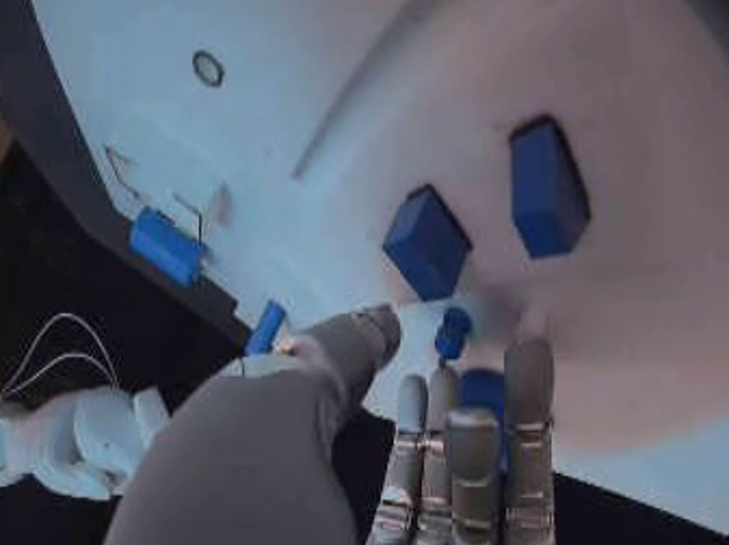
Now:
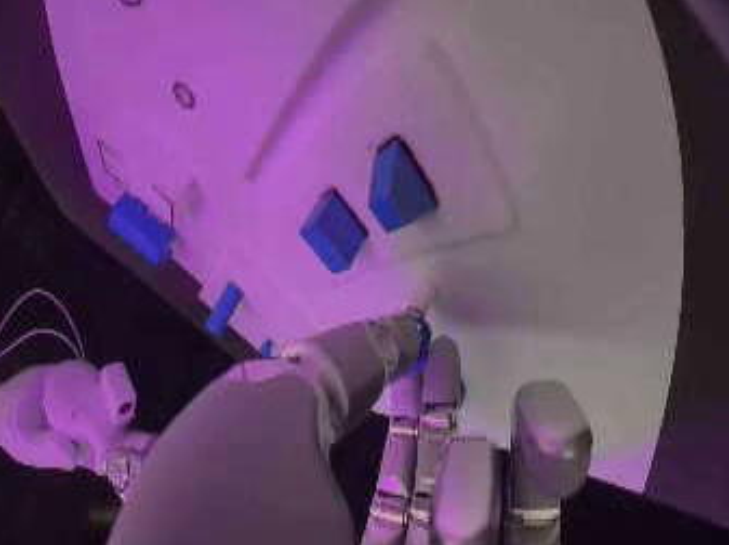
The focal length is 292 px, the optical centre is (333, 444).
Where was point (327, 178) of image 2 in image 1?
[422, 172]
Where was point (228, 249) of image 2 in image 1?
[268, 264]
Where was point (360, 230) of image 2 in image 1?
[462, 241]
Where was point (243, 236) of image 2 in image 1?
[288, 249]
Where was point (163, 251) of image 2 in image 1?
[193, 269]
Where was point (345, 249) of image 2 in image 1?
[444, 267]
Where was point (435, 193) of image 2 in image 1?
[588, 199]
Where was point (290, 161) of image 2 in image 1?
[363, 148]
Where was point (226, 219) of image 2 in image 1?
[266, 229]
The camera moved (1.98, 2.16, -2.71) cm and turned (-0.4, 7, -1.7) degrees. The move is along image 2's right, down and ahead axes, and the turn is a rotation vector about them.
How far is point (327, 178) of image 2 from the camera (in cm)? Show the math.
Same point in image 1: (422, 172)
Lens distortion: too large to triangulate
Depth by eye ≈ 9.4 cm
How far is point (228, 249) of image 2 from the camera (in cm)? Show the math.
Same point in image 1: (268, 264)
Lens distortion: too large to triangulate
Depth by eye ≈ 19.9 cm
